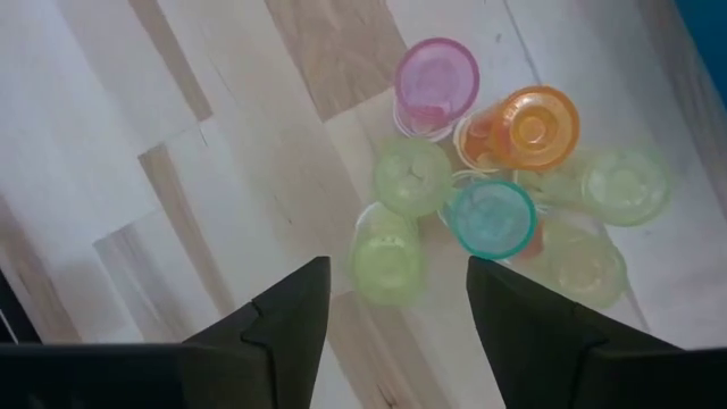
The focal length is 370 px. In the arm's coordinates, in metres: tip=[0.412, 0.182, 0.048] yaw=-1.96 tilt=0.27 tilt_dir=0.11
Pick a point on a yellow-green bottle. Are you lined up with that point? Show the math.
Yellow-green bottle: pixel (386, 256)
Going straight down, the gripper lands at: (401, 270)
Offset right in the image ~ -0.005 m
Offset up in the image ~ 0.003 m
Image right, in the arm's axes = (cos(yaw), sin(yaw)) = (cos(-1.96), sin(-1.96)) = (-0.379, -0.925)
Image up, in the arm's axes = (-sin(yaw), cos(yaw)) = (0.925, -0.379)
Move = offset right * image right + offset up * image up = -0.005 * (-0.379, -0.925) + 0.003 * (0.925, -0.379) = (0.005, 0.003) m
Target = tip + move = (0.412, 0.182) + (0.005, 0.003) = (0.417, 0.185) m
Length of the move = sqrt(0.005**2 + 0.003**2) = 0.006 m
Lined up (within 0.02 m)? 0.006 < 0.02, so yes
